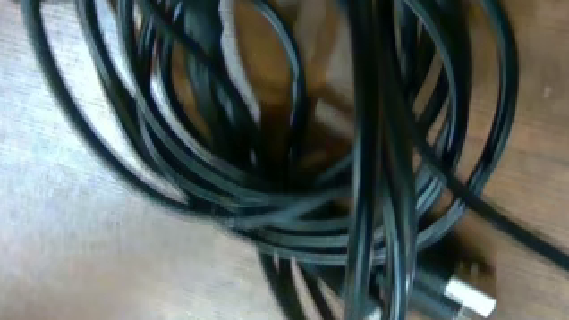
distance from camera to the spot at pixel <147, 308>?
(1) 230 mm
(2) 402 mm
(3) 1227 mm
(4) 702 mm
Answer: 1
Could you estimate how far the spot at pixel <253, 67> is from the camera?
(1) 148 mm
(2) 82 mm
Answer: 1
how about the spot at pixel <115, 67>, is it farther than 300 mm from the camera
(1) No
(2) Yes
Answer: 1
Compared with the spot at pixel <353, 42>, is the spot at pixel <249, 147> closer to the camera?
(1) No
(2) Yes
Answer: 1
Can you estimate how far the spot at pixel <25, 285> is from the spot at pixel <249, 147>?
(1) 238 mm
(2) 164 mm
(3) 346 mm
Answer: 2
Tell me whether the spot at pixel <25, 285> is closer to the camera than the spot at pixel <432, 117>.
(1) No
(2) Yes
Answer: 1
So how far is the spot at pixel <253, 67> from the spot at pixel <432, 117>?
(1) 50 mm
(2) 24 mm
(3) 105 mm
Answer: 1
